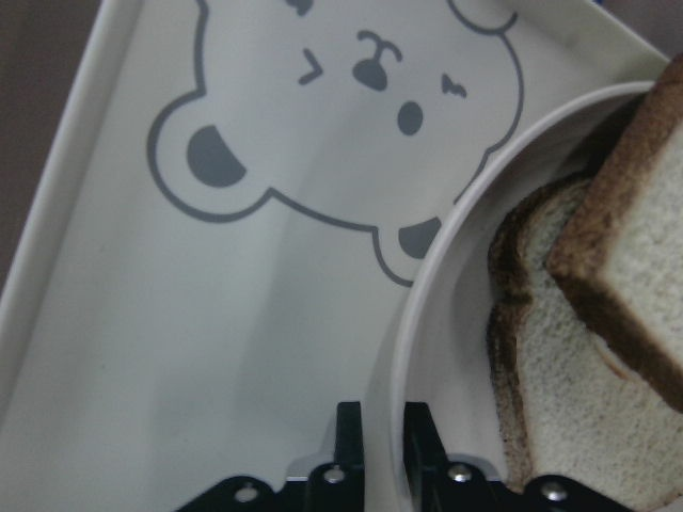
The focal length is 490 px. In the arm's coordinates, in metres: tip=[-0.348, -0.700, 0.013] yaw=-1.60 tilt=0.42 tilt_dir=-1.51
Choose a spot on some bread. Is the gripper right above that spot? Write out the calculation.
Bread: at (584, 420)
Going straight down, the gripper lands at: (382, 435)
Offset right in the image ~ 0.079 m
Offset up in the image ~ -0.006 m, ignoring height (the point only appears above the landing spot because of the viewpoint)
Image right, in the arm's axes = (cos(yaw), sin(yaw)) = (cos(-1.60), sin(-1.60)) = (-0.029, -1.000)
Image up, in the arm's axes = (-sin(yaw), cos(yaw)) = (1.000, -0.029)
Move = offset right * image right + offset up * image up = 0.079 * (-0.029, -1.000) + (-0.006) * (1.000, -0.029) = (-0.008, -0.079) m
Target = tip + move = (-0.348, -0.700) + (-0.008, -0.079) = (-0.356, -0.779) m
Distance to move = sqrt((-0.008)**2 + (-0.079)**2) = 0.079 m
Lined up (within 0.02 m)? 0.079 >= 0.02, so no
